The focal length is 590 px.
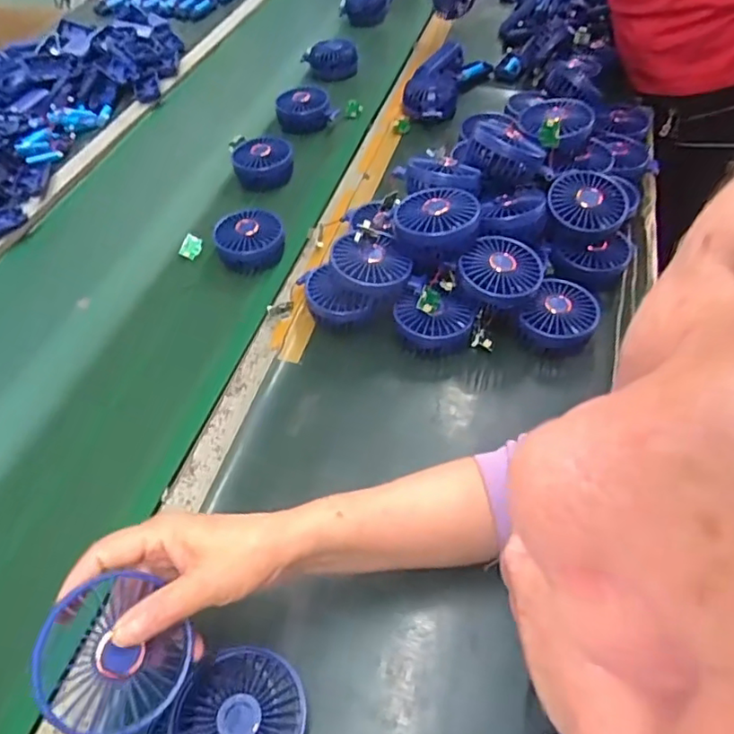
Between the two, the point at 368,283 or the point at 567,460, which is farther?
the point at 368,283

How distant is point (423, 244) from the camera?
59.1 cm

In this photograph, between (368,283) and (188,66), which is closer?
(368,283)

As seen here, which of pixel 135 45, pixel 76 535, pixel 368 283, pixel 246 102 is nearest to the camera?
pixel 368 283

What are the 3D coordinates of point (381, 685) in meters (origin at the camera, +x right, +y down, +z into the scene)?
(0.011, 0.241, 0.444)

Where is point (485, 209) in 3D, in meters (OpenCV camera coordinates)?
(0.135, -0.179, 0.669)

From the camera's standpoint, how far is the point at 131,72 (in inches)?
40.36

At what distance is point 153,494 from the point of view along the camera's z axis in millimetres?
718

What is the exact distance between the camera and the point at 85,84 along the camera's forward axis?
100.7cm

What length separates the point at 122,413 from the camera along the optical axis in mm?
720

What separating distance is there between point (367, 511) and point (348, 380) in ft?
0.762

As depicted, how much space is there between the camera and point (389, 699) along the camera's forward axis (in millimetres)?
439

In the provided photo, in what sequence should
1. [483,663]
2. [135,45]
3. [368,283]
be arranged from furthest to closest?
[135,45] > [368,283] > [483,663]

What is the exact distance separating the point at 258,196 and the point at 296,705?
0.686m

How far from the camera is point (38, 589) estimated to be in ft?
2.089

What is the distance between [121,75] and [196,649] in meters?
0.987

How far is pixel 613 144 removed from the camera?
822mm

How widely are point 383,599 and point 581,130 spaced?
0.578m

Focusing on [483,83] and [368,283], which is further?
[483,83]

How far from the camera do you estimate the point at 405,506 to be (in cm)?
42.8

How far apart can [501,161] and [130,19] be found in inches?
36.29

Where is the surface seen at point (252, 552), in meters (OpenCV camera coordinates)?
(-0.071, 0.115, 0.366)

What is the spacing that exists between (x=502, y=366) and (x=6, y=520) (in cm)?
57.2
